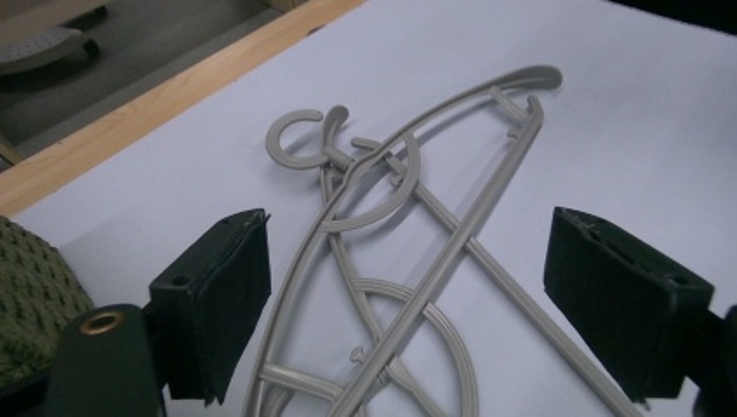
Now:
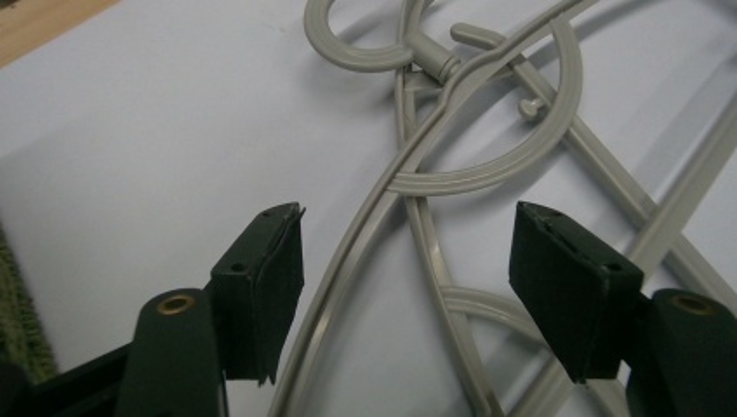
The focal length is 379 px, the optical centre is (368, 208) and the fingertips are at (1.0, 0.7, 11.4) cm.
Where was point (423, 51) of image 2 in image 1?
[333, 156]
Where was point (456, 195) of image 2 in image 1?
[357, 230]
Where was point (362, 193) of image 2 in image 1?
[304, 238]
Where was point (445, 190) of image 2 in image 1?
[351, 226]
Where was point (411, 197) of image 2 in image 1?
[331, 233]
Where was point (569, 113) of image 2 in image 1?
[413, 178]
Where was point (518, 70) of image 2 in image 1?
[388, 160]
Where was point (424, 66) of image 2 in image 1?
[335, 164]
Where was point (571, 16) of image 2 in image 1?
[413, 130]
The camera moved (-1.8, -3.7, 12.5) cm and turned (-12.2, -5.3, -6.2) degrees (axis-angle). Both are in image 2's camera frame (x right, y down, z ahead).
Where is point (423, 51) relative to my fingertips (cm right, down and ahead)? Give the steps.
Match in image 1: (333, 156)
Lens distortion: small
With the camera's turn undone = (333, 156) rotated by (12.2, 5.3, 6.2) degrees = (378, 69)
Parallax in x = 378 - 423 = -45 px
Pixels from centre = 378 - 368 = 10 px
Depth = (focal length · move right - pixels from centre · move ahead) / parallax = (379 · (-1.8) - 10 · 12.5) / (-45) = (-682.2 - 125) / (-45) = -807.2 / (-45) = 17.9 cm
Right of the camera = (x - centre x) · depth / focal length = (423 - 368) · 17.9 / 379 = 2.6 cm
Down from the camera = (y - centre y) · depth / focal length = (51 - 208) · 17.9 / 379 = -7.4 cm
From the fingertips = (right, down, depth) - fingertips = (2.6, -7.4, 17.9) - (1.0, 0.7, 11.4) = (1.6, -8.1, 6.5) cm
Between the fingers? no
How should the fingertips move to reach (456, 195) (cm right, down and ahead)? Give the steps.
Match in image 1: (357, 230)
Lens distortion: small
With the camera's turn undone = (357, 230) rotated by (12.2, 5.3, 6.2) degrees = (394, 149)
Parallax in x = 394 - 456 = -62 px
Pixels from centre = 394 - 368 = 26 px
Depth = (focal length · move right - pixels from centre · move ahead) / parallax = (379 · (-1.8) - 26 · 12.5) / (-62) = (-682.2 - 325) / (-62) = -1007.2 / (-62) = 16.2 cm
Right of the camera = (x - centre x) · depth / focal length = (456 - 368) · 16.2 / 379 = 3.8 cm
Down from the camera = (y - centre y) · depth / focal length = (195 - 208) · 16.2 / 379 = -0.6 cm
From the fingertips = (right, down, depth) - fingertips = (3.8, -0.6, 16.2) - (1.0, 0.7, 11.4) = (2.8, -1.3, 4.8) cm
Between the fingers? no
